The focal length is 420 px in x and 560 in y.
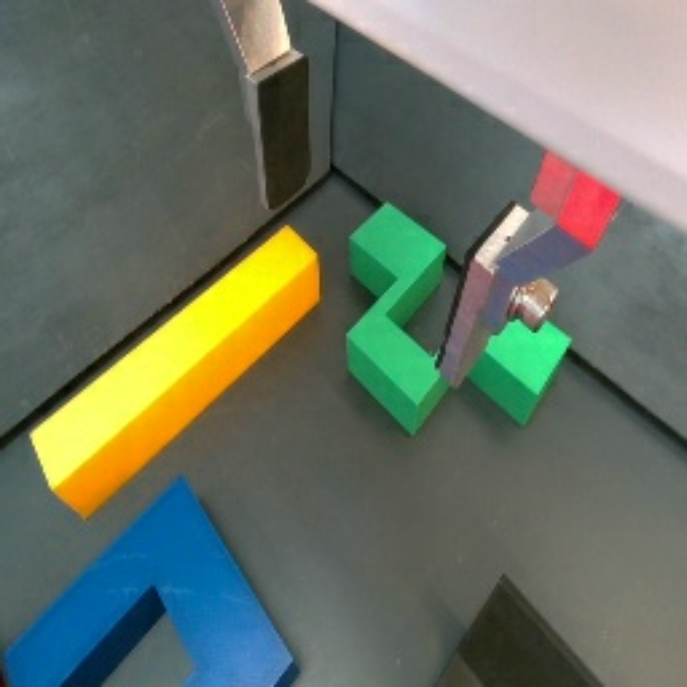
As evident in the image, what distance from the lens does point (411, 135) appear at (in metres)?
0.36

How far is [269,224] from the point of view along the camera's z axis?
1.260 feet

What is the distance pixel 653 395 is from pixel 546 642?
0.16m

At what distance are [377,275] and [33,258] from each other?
0.802ft

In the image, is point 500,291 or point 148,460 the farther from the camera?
point 148,460

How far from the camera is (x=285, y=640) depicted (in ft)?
0.74

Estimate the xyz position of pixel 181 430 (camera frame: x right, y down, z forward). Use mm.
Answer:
(-106, 43, 287)

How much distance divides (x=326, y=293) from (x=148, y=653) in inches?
8.53

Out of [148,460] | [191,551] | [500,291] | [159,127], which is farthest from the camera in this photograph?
[159,127]

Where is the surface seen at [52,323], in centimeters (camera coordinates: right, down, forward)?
(-20.1, -1.2, 29.5)

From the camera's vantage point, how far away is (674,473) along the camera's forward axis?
259 mm

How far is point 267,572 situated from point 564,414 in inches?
8.21

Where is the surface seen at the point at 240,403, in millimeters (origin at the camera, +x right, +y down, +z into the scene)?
(-67, 30, 296)

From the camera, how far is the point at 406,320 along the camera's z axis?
1.059 feet

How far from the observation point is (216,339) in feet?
0.91

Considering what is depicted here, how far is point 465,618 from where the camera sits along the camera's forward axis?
227mm

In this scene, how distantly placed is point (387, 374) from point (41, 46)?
0.29m

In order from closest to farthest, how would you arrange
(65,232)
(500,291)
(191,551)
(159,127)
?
(500,291)
(191,551)
(65,232)
(159,127)

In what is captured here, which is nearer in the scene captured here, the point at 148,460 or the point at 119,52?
the point at 148,460

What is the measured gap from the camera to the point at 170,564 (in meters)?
0.22

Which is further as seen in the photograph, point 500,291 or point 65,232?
point 65,232

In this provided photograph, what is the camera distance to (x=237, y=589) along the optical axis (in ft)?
0.69

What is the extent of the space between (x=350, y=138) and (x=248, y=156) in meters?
0.10
